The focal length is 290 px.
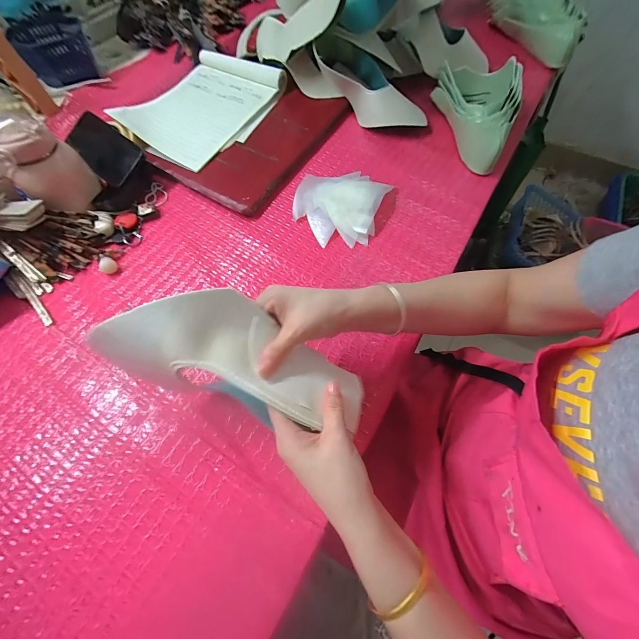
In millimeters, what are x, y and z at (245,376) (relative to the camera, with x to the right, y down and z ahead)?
(-60, 47, 241)

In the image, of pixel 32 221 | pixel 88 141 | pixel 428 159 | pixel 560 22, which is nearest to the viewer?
pixel 32 221

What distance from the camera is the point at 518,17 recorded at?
61.9 cm

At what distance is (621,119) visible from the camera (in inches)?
47.70

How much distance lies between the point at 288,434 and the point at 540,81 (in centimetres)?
85.5

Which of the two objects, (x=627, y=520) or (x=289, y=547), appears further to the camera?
(x=289, y=547)

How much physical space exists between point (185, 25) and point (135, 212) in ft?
1.576

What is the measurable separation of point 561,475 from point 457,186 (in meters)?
0.454

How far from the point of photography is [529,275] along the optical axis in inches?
11.95

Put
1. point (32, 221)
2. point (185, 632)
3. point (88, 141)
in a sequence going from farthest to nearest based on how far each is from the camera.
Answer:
point (88, 141) → point (32, 221) → point (185, 632)

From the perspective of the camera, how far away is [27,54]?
0.543 metres

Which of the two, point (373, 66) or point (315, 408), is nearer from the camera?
point (315, 408)

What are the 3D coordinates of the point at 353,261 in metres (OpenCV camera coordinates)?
(0.051, -0.087, 0.438)

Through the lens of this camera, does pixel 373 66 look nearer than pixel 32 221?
No

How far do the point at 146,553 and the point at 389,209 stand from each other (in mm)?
535

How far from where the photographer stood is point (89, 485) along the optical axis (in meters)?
0.315

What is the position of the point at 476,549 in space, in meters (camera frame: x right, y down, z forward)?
(0.179, 0.262, 0.334)

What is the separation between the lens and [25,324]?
1.297ft

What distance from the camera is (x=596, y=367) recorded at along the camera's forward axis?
8.74 inches

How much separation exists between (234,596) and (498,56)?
44.38 inches

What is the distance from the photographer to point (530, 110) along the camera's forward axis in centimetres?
60.7

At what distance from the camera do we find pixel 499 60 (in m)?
0.726

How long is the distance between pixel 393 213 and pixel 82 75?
67.5cm
